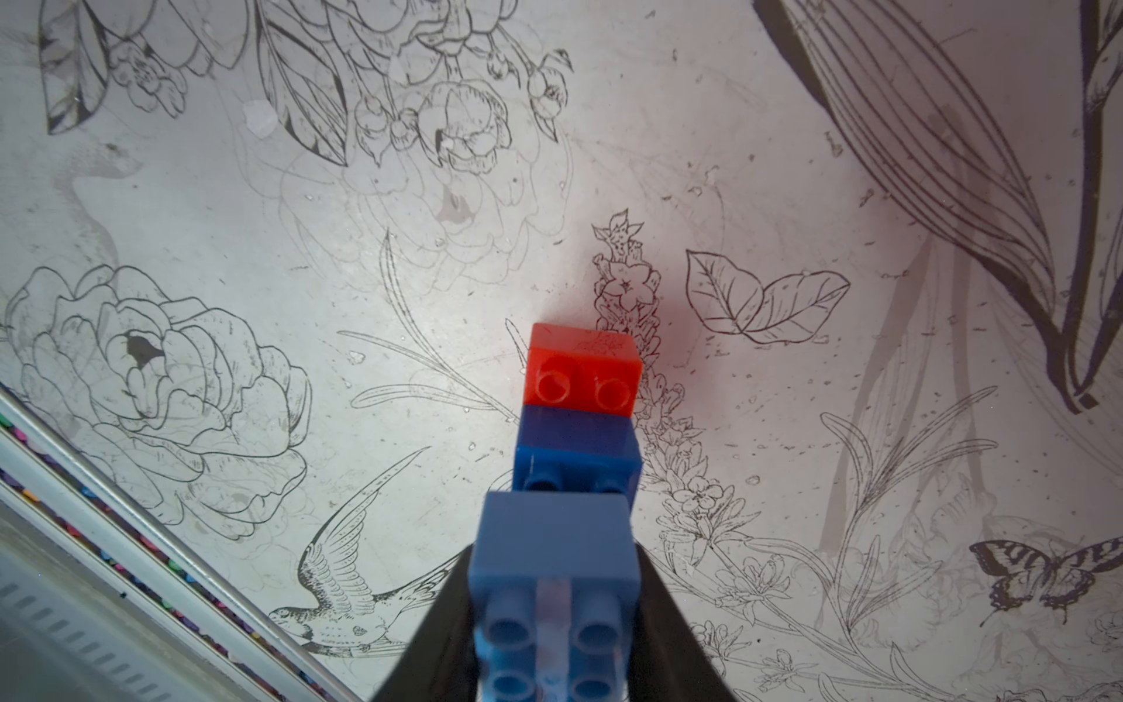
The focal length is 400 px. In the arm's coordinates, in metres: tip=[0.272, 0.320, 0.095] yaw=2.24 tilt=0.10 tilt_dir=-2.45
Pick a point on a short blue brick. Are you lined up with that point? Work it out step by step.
Short blue brick: at (553, 547)
Where the gripper would land: (554, 569)
Error right in the picture: about 0.000 m
Error up in the picture: about 0.021 m
Picture right, in the arm's axes = (cos(yaw), sin(yaw)) = (cos(2.24), sin(2.24)) = (-0.620, 0.784)
Picture up, in the arm's axes = (-sin(yaw), cos(yaw)) = (-0.784, -0.620)
Move = error right * picture right + error up * picture up = 0.000 * (-0.620, 0.784) + 0.021 * (-0.784, -0.620) = (-0.016, -0.013) m
New position = tip + move = (0.272, 0.320) + (-0.016, -0.013) = (0.256, 0.307) m
Distance to move = sqrt((-0.016)^2 + (-0.013)^2) = 0.021 m
Lined up (within 0.02 m)? 0.021 >= 0.02, so no
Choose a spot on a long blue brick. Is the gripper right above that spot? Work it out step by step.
Long blue brick: at (578, 454)
Where the gripper would land: (554, 569)
Error right in the picture: about 0.006 m
Error up in the picture: about 0.023 m
Picture right, in the arm's axes = (cos(yaw), sin(yaw)) = (cos(2.24), sin(2.24)) = (-0.620, 0.784)
Picture up, in the arm's axes = (-sin(yaw), cos(yaw)) = (-0.784, -0.620)
Move = error right * picture right + error up * picture up = 0.006 * (-0.620, 0.784) + 0.023 * (-0.784, -0.620) = (-0.022, -0.010) m
New position = tip + move = (0.272, 0.320) + (-0.022, -0.010) = (0.250, 0.310) m
Distance to move = sqrt((-0.022)^2 + (-0.010)^2) = 0.024 m
Lined up (within 0.02 m)? 0.024 >= 0.02, so no
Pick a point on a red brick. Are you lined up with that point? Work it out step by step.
Red brick: at (584, 369)
Where the gripper would land: (554, 569)
Error right in the picture: about 0.008 m
Error up in the picture: about 0.037 m
Picture right, in the arm's axes = (cos(yaw), sin(yaw)) = (cos(2.24), sin(2.24)) = (-0.620, 0.784)
Picture up, in the arm's axes = (-sin(yaw), cos(yaw)) = (-0.784, -0.620)
Move = error right * picture right + error up * picture up = 0.008 * (-0.620, 0.784) + 0.037 * (-0.784, -0.620) = (-0.034, -0.017) m
New position = tip + move = (0.272, 0.320) + (-0.034, -0.017) = (0.238, 0.303) m
Distance to move = sqrt((-0.034)^2 + (-0.017)^2) = 0.038 m
Lined up (within 0.02 m)? 0.038 >= 0.02, so no
